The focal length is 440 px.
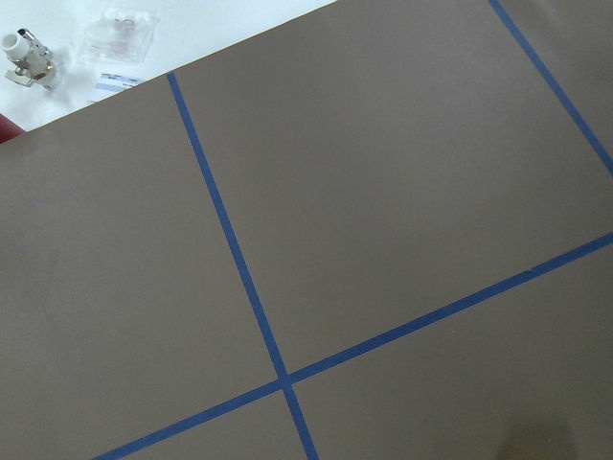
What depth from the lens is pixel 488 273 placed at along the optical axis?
45.3 cm

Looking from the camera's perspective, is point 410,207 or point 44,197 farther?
point 44,197

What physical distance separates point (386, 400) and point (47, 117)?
0.643 metres

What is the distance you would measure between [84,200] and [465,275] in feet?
1.443

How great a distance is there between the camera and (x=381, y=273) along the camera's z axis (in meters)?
0.465

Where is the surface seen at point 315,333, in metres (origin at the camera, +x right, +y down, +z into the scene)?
(0.009, 0.104, 0.455)

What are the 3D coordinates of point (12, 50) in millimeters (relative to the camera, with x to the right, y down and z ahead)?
(-437, -270, 658)

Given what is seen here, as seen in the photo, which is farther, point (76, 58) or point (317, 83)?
point (76, 58)

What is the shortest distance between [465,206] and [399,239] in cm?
7.9

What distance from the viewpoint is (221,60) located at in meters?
0.563

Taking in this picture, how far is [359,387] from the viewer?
0.436 metres

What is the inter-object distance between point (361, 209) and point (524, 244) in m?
0.171

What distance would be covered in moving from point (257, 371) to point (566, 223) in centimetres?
35.2

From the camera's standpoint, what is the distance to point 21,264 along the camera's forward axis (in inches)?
20.18

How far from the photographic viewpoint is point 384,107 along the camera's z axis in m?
0.519

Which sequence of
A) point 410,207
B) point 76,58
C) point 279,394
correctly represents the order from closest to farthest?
point 279,394 < point 410,207 < point 76,58

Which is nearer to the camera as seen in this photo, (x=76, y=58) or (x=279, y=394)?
(x=279, y=394)

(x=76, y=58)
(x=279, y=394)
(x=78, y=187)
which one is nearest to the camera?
(x=279, y=394)

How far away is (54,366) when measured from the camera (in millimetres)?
474

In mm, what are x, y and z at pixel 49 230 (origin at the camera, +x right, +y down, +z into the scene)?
(-302, -2, 521)

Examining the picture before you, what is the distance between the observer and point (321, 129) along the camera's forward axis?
51.9 centimetres

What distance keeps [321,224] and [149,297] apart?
203 millimetres

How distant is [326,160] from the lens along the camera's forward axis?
1.667ft
